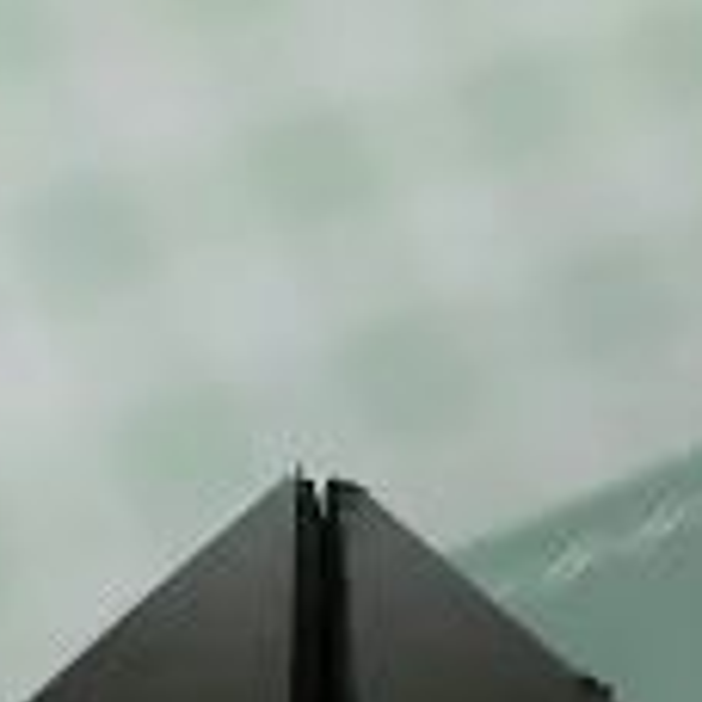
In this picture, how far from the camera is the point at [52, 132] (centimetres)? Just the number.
46

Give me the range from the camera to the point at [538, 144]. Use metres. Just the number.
0.51

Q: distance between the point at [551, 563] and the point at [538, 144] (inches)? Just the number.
6

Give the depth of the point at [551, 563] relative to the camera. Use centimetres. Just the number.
47

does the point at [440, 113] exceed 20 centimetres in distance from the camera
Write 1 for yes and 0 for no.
1

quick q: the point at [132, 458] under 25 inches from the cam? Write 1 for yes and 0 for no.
1

